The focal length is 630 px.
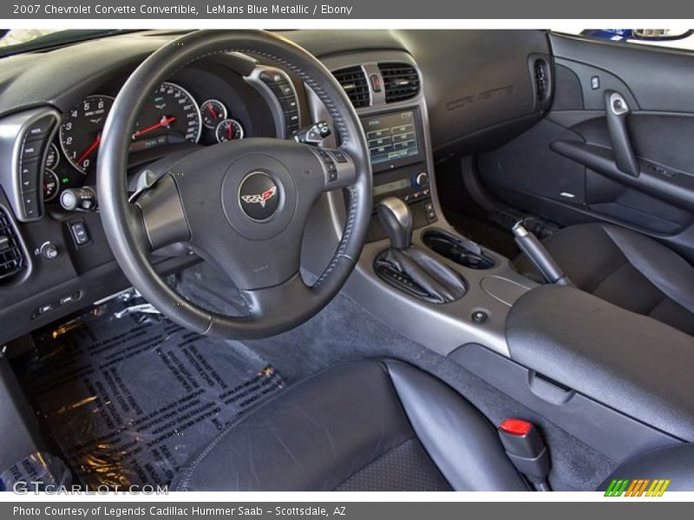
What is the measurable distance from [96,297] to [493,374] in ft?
2.54

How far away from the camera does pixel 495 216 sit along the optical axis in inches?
87.8

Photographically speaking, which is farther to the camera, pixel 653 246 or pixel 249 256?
pixel 653 246

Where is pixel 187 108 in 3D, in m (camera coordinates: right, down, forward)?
(-0.31, -0.30, 1.22)

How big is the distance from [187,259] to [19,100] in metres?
0.45

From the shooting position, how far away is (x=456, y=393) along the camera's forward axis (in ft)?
3.98

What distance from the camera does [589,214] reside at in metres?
2.01

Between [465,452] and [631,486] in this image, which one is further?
[465,452]

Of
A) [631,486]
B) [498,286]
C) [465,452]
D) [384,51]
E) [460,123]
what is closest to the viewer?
[631,486]

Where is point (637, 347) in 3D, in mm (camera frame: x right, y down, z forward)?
(485, 146, 1050)

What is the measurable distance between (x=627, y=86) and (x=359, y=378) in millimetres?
1232

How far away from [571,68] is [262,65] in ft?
3.63

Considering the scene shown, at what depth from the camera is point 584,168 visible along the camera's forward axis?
1.99m

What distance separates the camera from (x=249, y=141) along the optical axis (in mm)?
1011

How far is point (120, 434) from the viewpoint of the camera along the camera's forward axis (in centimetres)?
154

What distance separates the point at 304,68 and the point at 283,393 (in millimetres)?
606

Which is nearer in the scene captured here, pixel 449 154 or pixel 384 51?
pixel 384 51

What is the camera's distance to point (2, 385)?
132cm

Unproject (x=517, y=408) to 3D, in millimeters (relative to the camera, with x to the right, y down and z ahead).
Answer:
(311, 271, 1146)

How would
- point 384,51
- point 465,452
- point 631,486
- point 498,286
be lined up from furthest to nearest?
1. point 384,51
2. point 498,286
3. point 465,452
4. point 631,486

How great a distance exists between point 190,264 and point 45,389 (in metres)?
0.63

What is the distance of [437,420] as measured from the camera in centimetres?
115

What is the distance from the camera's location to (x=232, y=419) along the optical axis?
1.59 m
